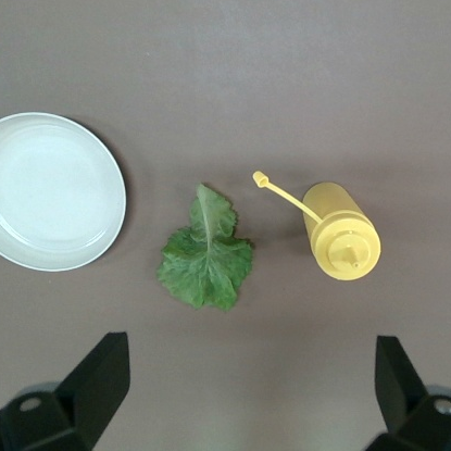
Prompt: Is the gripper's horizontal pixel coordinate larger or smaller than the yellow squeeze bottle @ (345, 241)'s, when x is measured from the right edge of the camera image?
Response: Larger.

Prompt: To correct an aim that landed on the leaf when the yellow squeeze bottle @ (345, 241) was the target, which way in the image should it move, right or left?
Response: Right.

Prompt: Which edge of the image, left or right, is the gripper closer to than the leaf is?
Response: Right.

